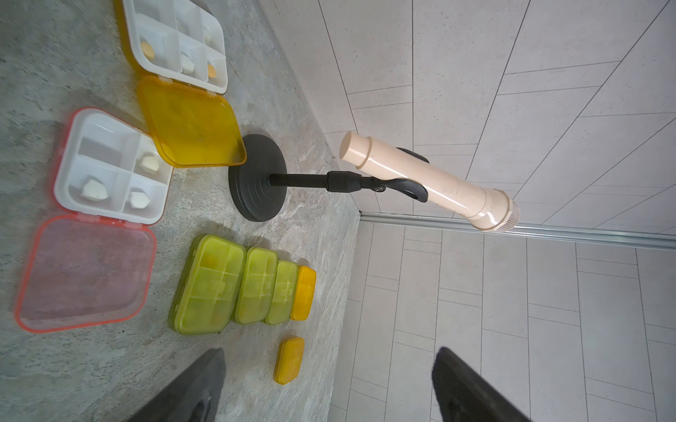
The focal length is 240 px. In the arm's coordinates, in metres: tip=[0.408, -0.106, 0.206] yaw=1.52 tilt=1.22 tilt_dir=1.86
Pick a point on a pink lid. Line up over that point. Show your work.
Pink lid: pixel (87, 274)
Going straight down, the gripper lands at: (73, 286)
Error right in the image ≈ 0.007 m
Error up in the image ≈ 0.005 m
Image right, in the arm's axes = (cos(yaw), sin(yaw)) = (cos(1.52), sin(1.52)) = (0.051, 0.999)
Image up, in the arm's axes = (-sin(yaw), cos(yaw)) = (-0.999, 0.051)
Move = error right * image right + error up * image up = 0.007 * (0.051, 0.999) + 0.005 * (-0.999, 0.051) = (-0.005, 0.007) m
Target = tip + move = (0.408, -0.106) + (-0.005, 0.007) = (0.403, -0.099) m
Length of the move = sqrt((-0.005)^2 + 0.007^2) = 0.009 m
Lined up to begin with (within 0.02 m)? 0.009 < 0.02, so yes
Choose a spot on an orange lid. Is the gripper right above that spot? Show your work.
Orange lid: pixel (182, 109)
Going straight down, the gripper lands at: (73, 286)
Error right in the image ≈ 0.081 m
Error up in the image ≈ 0.126 m
Image right, in the arm's axes = (cos(yaw), sin(yaw)) = (cos(1.52), sin(1.52)) = (0.051, 0.999)
Image up, in the arm's axes = (-sin(yaw), cos(yaw)) = (-0.999, 0.051)
Move = error right * image right + error up * image up = 0.081 * (0.051, 0.999) + 0.126 * (-0.999, 0.051) = (-0.122, 0.087) m
Target = tip + move = (0.408, -0.106) + (-0.122, 0.087) = (0.286, -0.019) m
Length of the move = sqrt((-0.122)^2 + 0.087^2) = 0.150 m
Lined up (within 0.02 m)? 0.150 >= 0.02, so no
